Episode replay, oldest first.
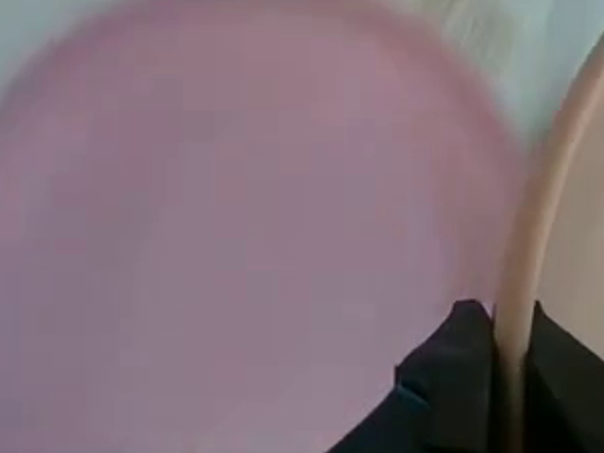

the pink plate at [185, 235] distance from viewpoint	7.7 in.
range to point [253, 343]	8.2 in.
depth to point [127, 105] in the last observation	7.4 in.
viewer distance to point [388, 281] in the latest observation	9.1 in.
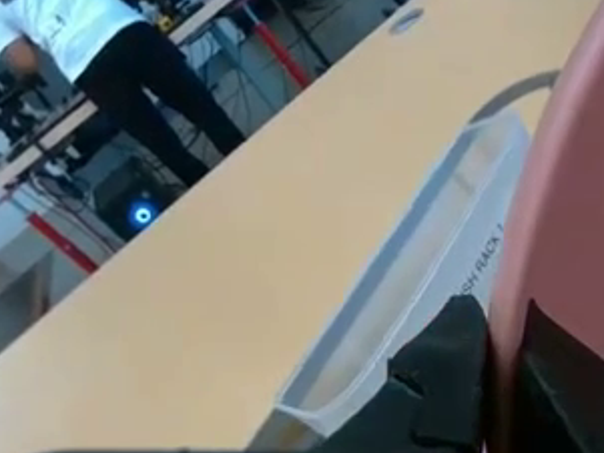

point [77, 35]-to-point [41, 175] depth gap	24.7 in.
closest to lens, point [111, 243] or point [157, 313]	Point [157, 313].
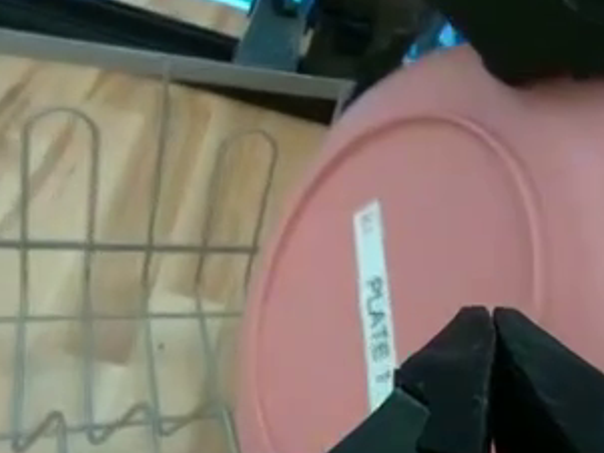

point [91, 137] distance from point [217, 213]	4.1 in.
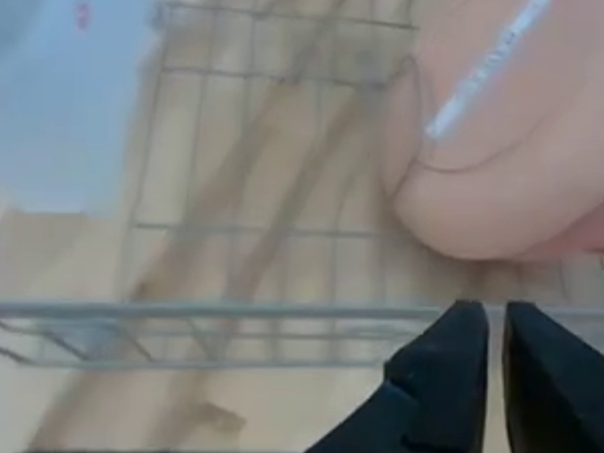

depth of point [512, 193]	10.9 in.
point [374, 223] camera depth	15.5 in.
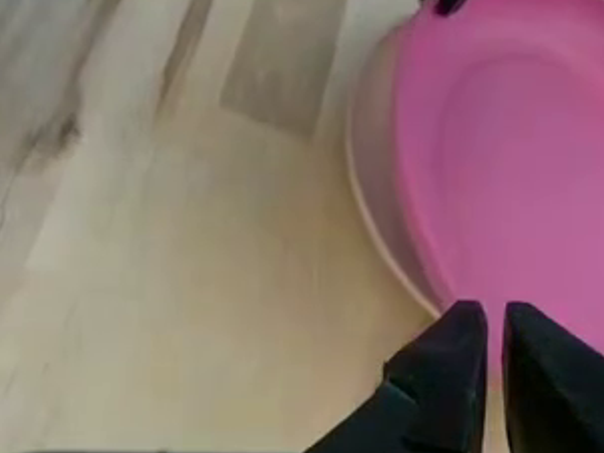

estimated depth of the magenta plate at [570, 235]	9.6 in.
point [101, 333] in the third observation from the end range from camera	13.7 in.
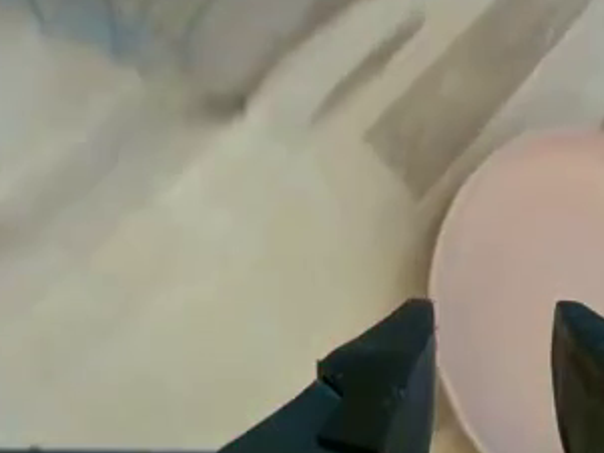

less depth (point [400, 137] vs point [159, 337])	Point [159, 337].
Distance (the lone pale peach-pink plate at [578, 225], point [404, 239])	4.3 in.
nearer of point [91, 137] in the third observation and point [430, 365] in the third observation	Point [430, 365] in the third observation.
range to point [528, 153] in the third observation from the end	10.8 in.
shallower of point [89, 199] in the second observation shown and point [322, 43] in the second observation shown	Point [89, 199] in the second observation shown.
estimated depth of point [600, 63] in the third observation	6.1 in.
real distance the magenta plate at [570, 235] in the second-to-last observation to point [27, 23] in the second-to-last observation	9.0 in.
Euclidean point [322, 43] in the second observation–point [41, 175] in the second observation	59.2 in.
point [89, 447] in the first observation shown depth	7.3 in.
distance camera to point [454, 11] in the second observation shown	40.9 in.
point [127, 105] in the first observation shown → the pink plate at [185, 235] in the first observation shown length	1.6 in.
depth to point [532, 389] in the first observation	2.9 in.
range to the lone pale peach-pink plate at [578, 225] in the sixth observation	13.5 in.
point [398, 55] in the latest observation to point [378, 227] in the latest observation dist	3.7 in.
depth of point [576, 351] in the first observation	3.1 in.
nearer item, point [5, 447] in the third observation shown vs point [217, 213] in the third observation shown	Point [5, 447] in the third observation shown.
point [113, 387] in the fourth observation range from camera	13.3 in.
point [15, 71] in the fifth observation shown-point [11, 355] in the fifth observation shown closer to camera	Point [11, 355] in the fifth observation shown.
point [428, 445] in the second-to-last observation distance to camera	2.3 in.
